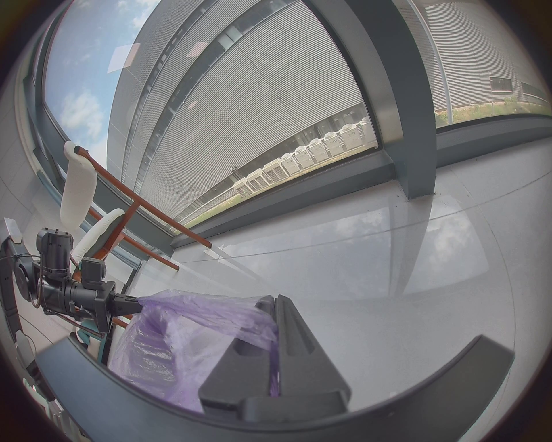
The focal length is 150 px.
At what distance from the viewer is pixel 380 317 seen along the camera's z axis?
0.574 feet

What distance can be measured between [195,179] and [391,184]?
2.207 feet

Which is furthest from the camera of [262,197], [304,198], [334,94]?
[262,197]

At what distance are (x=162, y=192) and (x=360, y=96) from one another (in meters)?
0.916

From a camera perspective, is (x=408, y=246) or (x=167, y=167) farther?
(x=167, y=167)

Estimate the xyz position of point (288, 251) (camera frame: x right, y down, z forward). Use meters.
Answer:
(0.037, 0.077, 0.375)

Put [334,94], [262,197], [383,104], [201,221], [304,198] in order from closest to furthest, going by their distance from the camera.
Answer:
[383,104], [334,94], [304,198], [262,197], [201,221]

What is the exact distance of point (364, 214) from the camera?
11.78 inches

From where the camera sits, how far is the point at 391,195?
27.8cm

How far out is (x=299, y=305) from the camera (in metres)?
0.274

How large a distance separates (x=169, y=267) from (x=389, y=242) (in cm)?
122.1

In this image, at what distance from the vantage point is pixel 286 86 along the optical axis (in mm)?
270

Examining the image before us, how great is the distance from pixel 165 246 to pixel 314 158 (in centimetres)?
121.1

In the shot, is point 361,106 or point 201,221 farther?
point 201,221

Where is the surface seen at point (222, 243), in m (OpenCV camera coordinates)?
(-0.220, 0.092, 0.619)

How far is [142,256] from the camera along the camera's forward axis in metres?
1.794

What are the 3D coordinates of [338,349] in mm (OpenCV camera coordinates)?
(104, 204, 182)

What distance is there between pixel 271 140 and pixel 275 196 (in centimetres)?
17.3

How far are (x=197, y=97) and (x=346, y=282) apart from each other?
1.885 ft

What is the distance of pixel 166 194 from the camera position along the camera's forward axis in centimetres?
69.0

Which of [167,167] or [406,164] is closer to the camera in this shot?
[406,164]

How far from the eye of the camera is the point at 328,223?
348mm

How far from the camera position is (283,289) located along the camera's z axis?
317 millimetres
